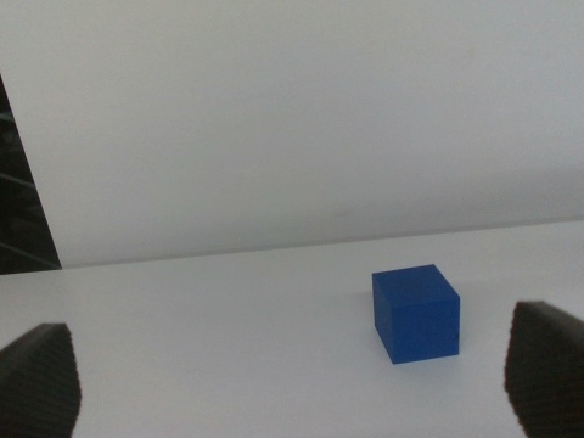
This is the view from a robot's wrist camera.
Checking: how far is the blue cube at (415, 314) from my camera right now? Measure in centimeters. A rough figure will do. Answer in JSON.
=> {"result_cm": 39}
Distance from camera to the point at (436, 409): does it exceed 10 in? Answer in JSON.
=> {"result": true}
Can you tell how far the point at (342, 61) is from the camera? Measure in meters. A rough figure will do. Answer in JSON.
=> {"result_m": 0.55}
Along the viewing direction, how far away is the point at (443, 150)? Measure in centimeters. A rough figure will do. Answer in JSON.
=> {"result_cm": 59}
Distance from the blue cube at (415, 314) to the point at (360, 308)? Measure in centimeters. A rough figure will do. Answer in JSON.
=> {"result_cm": 9}
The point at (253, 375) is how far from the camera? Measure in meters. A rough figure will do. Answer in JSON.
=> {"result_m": 0.41}
